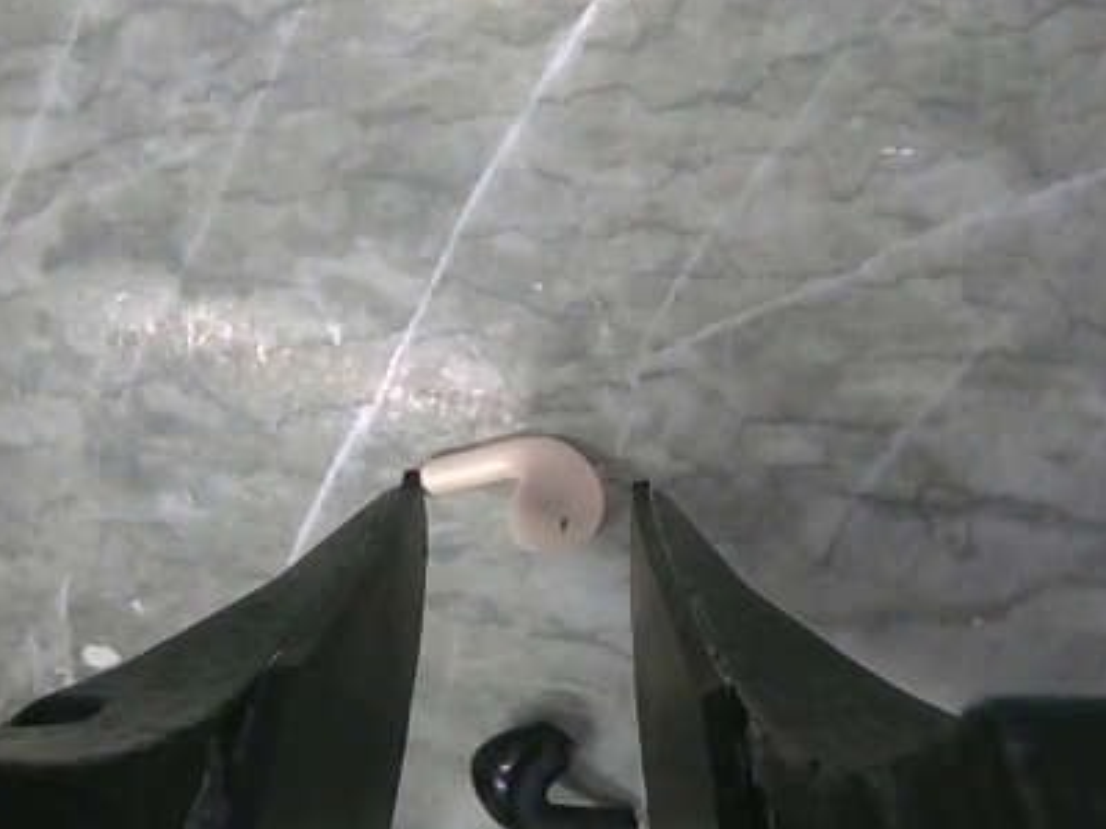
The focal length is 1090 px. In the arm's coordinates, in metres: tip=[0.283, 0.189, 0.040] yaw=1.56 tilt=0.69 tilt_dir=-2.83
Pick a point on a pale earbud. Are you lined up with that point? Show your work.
Pale earbud: at (557, 501)
Where the gripper would land if lowered vertically: (570, 465)
Gap right in the image: about -0.002 m
Gap up in the image: about -0.006 m
Image right, in the arm's axes = (cos(yaw), sin(yaw)) = (cos(1.56), sin(1.56)) = (0.011, 1.000)
Image up, in the arm's axes = (-sin(yaw), cos(yaw)) = (-1.000, 0.011)
Move = gap right * image right + gap up * image up = -0.002 * (0.011, 1.000) + (-0.006) * (-1.000, 0.011) = (0.006, -0.002) m
Target = tip + move = (0.283, 0.189) + (0.006, -0.002) = (0.289, 0.187) m
Length of the move = sqrt(0.006^2 + (-0.002)^2) = 0.006 m
Lined up (within 0.02 m)? 0.006 < 0.02, so yes
